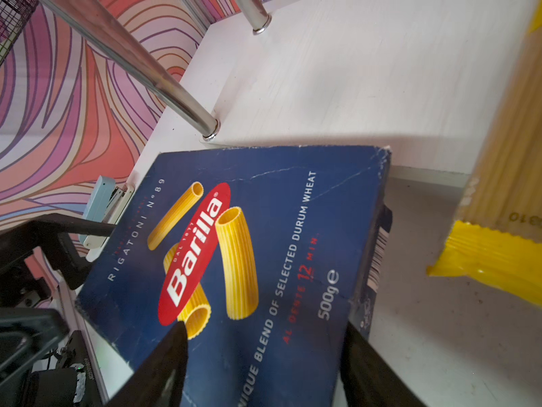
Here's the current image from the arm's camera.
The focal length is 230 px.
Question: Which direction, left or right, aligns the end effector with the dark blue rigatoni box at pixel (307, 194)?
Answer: Right

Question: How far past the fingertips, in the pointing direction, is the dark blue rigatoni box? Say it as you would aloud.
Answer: Five centimetres

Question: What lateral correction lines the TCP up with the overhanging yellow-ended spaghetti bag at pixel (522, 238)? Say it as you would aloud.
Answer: Ten centimetres to the right

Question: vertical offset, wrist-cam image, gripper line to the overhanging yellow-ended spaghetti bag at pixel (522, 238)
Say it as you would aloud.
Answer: Four centimetres up

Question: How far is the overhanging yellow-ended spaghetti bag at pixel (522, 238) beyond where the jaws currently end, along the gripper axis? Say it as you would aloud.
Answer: One centimetre

